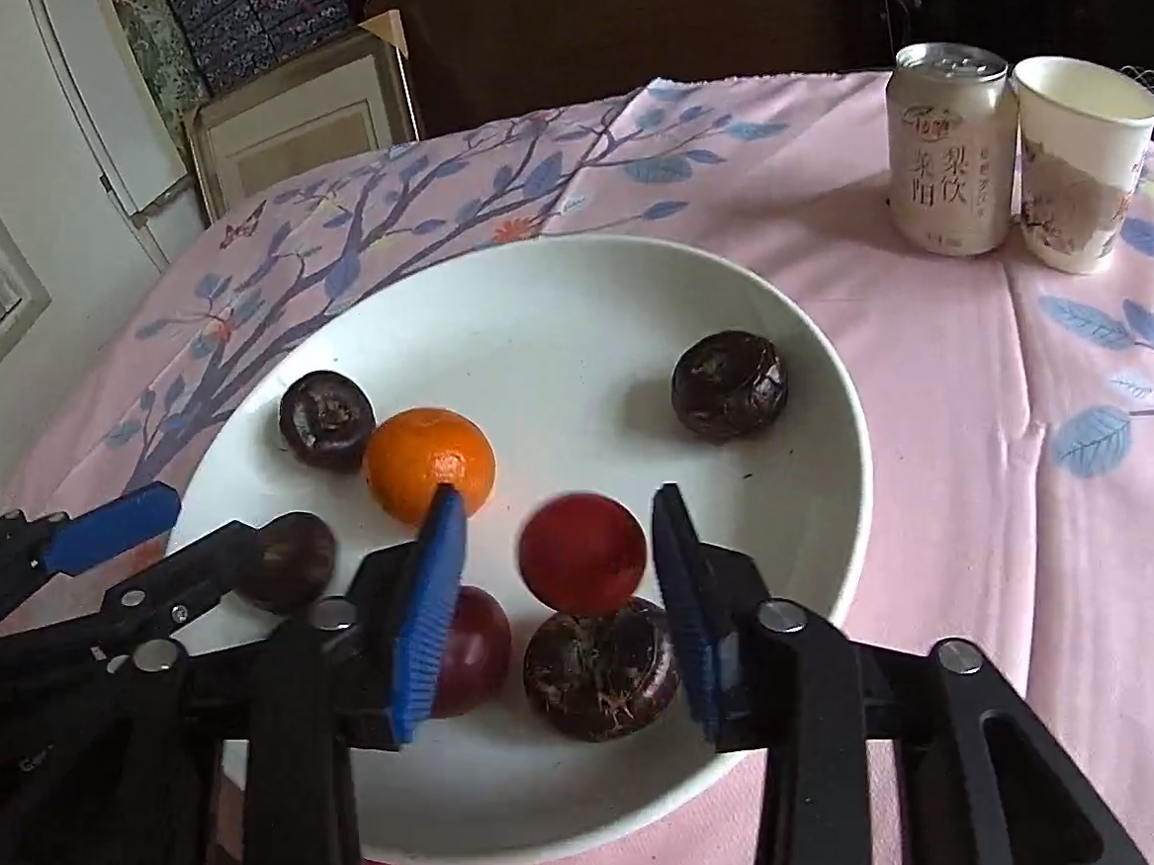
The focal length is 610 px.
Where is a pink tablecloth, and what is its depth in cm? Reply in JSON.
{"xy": [1052, 416], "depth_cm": 16.4}
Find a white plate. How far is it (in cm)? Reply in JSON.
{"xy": [805, 367], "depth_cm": 19.0}
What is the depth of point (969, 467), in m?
0.167
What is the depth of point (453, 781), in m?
0.135
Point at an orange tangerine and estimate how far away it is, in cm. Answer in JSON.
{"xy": [431, 466], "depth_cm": 18.7}
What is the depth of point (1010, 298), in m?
0.210
